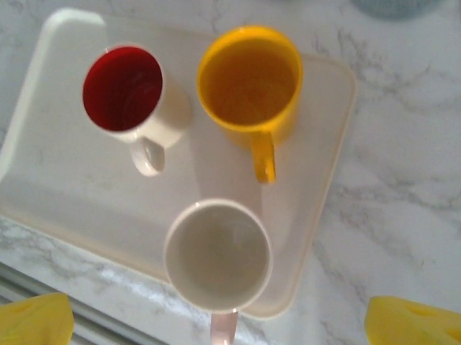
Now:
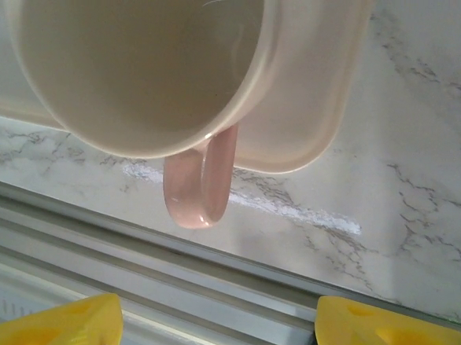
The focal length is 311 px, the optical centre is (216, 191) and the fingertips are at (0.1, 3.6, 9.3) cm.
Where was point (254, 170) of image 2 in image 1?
[244, 314]
